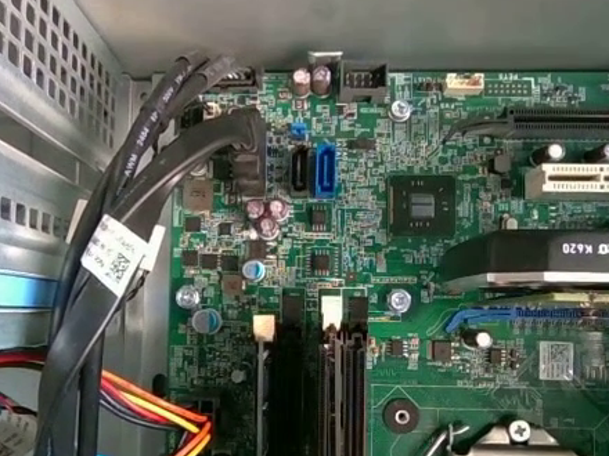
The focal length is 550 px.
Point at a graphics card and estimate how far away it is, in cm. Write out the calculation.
Pixel: (602, 260)
Opposite edges: (573, 231), (574, 287)
Span in the image = sqrt((574 - 573)**2 + (287 - 231)**2) = 56 px
Real span ~ 1.2 cm
Distance = focal length * real span / span in the image = 550 * 1.2 / 56 = 11.8 cm
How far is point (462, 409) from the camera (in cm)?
18.1
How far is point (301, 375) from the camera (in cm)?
17.8
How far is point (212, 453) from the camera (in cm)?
17.9
